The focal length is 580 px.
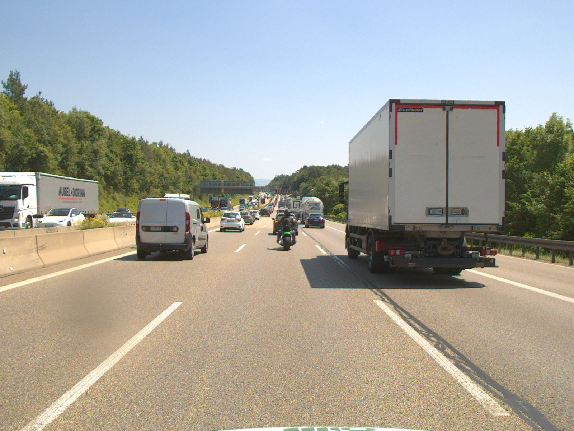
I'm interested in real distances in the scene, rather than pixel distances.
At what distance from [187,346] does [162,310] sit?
2.67 metres

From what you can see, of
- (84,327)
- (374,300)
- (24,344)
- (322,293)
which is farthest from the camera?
(322,293)

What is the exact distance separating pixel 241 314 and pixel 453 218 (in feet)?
18.5

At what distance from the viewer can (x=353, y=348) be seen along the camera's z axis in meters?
6.81

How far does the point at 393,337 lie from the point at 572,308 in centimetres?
408

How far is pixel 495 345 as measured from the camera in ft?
22.3

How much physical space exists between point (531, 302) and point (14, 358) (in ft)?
27.2

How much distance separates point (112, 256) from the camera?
19.3m

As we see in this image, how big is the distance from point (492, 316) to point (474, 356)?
271 centimetres

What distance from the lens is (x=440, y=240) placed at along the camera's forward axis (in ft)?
44.9

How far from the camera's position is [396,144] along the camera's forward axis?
12156 mm

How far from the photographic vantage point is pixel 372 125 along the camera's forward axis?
1530cm

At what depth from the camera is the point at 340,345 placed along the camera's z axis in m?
6.79

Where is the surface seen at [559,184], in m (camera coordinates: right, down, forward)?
(15.75, -1.71, 33.17)

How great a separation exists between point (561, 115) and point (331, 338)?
3483 cm

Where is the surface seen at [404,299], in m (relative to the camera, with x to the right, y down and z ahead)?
(2.13, 1.45, 10.42)

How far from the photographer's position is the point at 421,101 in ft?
39.9

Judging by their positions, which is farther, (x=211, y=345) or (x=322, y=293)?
(x=322, y=293)

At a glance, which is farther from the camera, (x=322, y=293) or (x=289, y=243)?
(x=289, y=243)

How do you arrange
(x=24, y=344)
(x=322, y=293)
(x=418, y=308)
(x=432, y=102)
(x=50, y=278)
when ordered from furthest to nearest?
1. (x=50, y=278)
2. (x=432, y=102)
3. (x=322, y=293)
4. (x=418, y=308)
5. (x=24, y=344)

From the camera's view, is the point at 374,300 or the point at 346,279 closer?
the point at 374,300

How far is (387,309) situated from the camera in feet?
30.7

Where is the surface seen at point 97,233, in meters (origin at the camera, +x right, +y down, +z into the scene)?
(-6.56, 0.60, 20.20)
